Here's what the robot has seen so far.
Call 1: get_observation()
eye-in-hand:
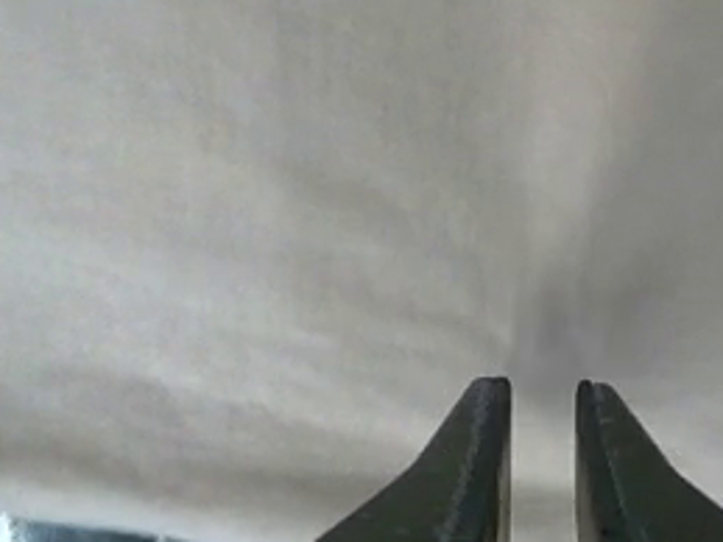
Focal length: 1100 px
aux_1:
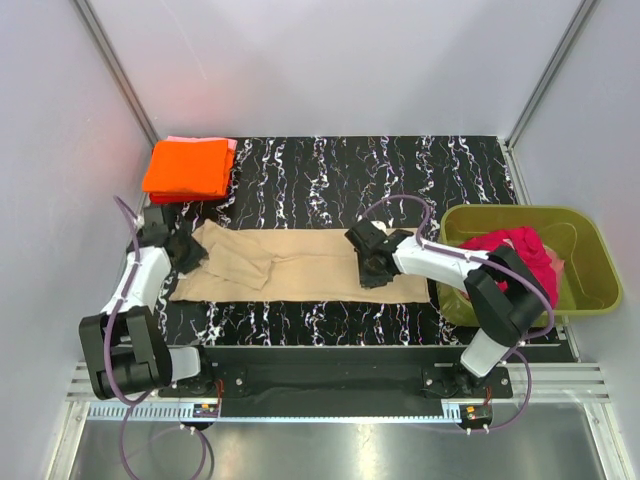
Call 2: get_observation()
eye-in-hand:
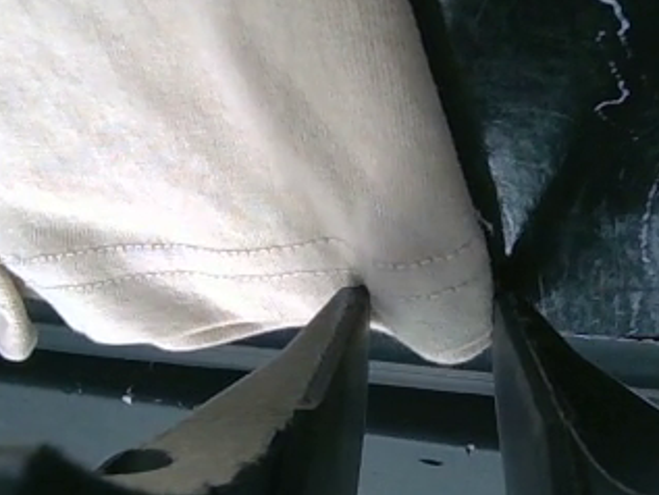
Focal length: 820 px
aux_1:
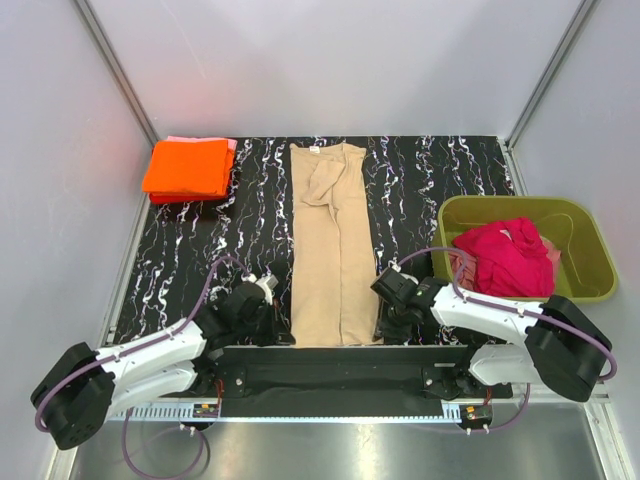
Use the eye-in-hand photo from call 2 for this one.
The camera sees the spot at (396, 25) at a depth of 4.3 inches.
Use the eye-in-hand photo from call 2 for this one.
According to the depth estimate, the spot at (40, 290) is 7.0 inches from the camera.
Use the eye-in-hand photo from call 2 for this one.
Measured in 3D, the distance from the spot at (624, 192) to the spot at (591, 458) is 2.2 inches.
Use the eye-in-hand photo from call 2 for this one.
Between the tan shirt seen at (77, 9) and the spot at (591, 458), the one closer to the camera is the spot at (591, 458).
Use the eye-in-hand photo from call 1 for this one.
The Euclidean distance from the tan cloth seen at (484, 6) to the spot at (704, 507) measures 2.6 inches.
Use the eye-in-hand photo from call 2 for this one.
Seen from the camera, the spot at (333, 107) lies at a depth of 4.7 inches.
